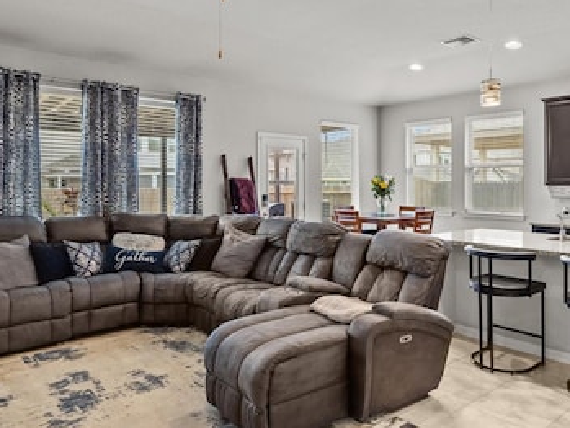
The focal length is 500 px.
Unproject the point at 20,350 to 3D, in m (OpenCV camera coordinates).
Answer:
(-2.08, 1.06, 4.18)

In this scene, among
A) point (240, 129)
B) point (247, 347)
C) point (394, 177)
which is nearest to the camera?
point (247, 347)

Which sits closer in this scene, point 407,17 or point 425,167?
point 407,17

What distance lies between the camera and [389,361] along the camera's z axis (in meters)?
2.91

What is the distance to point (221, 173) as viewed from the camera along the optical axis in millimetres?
6423

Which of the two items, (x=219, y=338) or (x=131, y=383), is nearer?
(x=219, y=338)

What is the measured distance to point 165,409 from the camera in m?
3.13

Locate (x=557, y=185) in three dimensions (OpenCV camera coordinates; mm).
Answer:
(3283, -351, 5879)

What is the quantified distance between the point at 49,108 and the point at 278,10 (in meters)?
2.67

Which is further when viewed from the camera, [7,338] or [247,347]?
[7,338]

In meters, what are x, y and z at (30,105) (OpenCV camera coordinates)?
(-2.46, -1.07, 4.95)

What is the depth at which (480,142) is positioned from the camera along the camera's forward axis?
6995mm

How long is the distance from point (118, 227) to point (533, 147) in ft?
16.9

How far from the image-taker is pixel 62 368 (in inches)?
151

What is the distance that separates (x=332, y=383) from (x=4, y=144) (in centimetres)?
381

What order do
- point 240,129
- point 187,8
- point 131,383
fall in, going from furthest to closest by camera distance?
point 240,129 → point 187,8 → point 131,383

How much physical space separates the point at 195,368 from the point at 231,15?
2936mm

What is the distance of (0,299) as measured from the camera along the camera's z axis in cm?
405

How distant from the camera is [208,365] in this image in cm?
299

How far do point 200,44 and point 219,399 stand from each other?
12.1ft

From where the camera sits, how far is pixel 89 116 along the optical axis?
532 cm

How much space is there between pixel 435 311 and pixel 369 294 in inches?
19.7

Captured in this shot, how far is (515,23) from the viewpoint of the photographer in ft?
14.2
